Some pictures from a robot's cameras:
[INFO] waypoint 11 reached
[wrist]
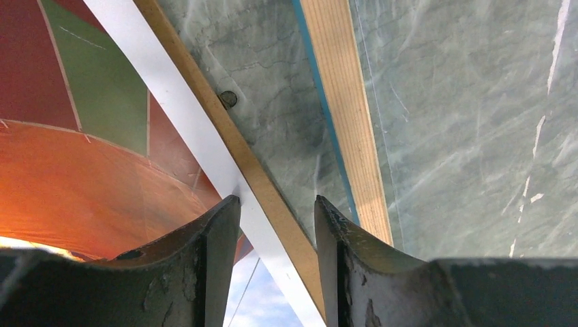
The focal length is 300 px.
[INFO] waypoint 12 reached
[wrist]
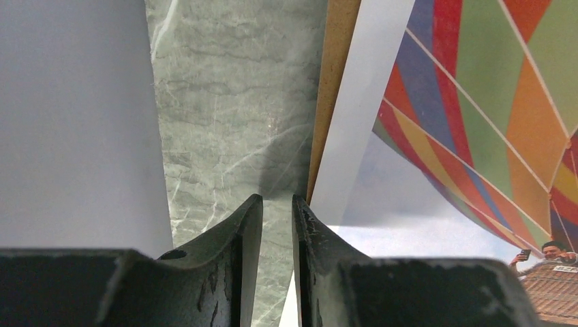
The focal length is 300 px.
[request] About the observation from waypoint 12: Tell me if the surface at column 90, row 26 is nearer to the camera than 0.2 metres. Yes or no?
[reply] Yes.
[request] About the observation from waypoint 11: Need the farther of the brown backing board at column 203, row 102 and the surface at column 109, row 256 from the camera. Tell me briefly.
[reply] The more distant is the surface at column 109, row 256.
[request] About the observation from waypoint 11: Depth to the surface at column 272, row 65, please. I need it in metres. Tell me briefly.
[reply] Close to 0.122 metres.
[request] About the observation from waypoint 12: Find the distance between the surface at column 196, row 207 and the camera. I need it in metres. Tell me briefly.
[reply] Looks like 0.172 metres.
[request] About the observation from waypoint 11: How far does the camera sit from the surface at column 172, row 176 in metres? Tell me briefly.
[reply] It's 0.137 metres away.
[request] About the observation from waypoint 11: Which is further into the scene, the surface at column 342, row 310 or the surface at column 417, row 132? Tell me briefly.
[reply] The surface at column 417, row 132 is farther.
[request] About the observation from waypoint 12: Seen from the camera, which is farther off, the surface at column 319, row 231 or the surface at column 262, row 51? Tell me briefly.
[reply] The farther one is the surface at column 262, row 51.
